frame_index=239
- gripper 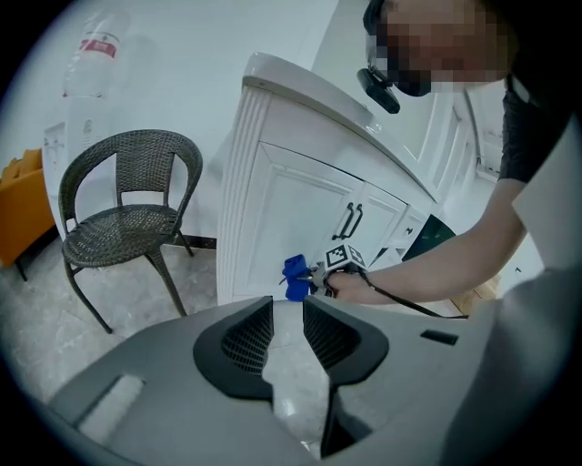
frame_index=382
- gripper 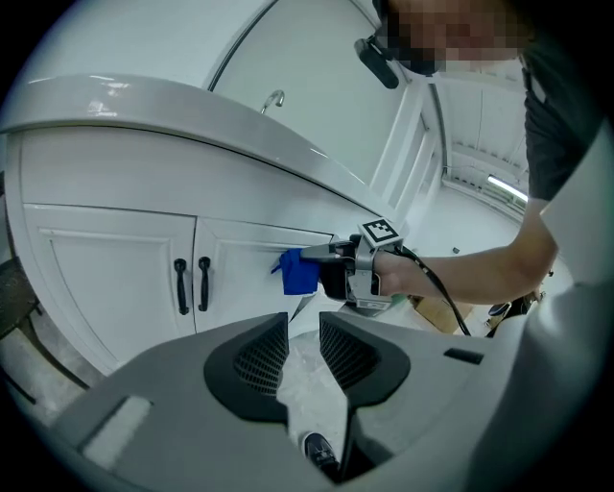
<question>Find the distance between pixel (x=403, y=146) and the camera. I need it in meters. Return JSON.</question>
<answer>{"result_m": 1.257}</answer>
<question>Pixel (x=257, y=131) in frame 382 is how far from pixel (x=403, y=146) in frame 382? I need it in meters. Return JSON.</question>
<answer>{"result_m": 1.852}</answer>
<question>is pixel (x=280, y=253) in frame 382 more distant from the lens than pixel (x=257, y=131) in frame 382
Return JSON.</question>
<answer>{"result": true}</answer>
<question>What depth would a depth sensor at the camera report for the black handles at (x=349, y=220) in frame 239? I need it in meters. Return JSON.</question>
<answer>{"result_m": 0.379}</answer>
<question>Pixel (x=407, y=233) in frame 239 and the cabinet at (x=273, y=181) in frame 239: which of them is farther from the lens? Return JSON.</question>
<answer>{"result": "pixel (x=407, y=233) in frame 239"}</answer>
